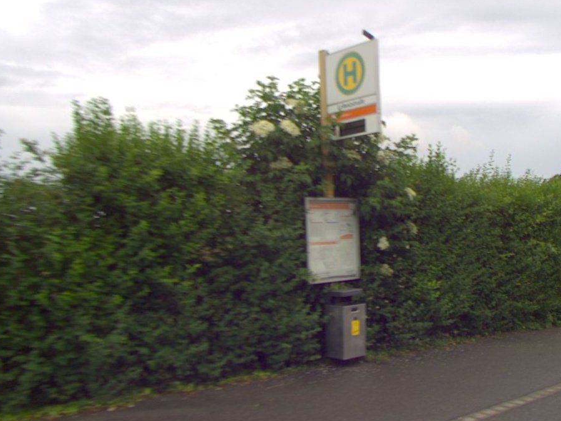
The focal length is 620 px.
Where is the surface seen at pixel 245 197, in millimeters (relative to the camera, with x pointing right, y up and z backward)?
(-349, 131, -6367)

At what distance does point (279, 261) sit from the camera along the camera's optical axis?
6.20 m

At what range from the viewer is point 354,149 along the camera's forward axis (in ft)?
21.9

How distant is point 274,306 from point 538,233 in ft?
16.8

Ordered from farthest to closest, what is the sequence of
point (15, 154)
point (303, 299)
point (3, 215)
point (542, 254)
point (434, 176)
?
1. point (542, 254)
2. point (434, 176)
3. point (303, 299)
4. point (15, 154)
5. point (3, 215)

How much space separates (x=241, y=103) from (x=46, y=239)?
2708 millimetres

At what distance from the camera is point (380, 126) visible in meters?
6.62

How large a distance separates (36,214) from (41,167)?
2.69 ft

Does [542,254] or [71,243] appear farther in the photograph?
[542,254]

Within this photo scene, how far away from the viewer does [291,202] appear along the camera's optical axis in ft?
21.1

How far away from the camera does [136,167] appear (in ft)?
17.3

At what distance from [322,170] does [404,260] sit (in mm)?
1580

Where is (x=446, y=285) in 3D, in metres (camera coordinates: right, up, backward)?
(2.14, -0.94, -7.86)

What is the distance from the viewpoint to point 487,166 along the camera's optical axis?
388 inches

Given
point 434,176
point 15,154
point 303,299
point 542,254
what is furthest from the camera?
point 542,254

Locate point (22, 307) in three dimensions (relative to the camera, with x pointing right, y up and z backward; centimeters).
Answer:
(-198, -72, -487)

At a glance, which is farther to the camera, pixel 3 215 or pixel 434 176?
pixel 434 176

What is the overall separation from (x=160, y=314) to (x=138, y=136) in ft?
5.04

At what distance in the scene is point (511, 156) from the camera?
10232mm

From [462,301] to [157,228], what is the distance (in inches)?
179

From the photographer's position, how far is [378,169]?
708 cm

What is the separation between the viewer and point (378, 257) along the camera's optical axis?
23.8 feet

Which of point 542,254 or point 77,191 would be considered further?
point 542,254
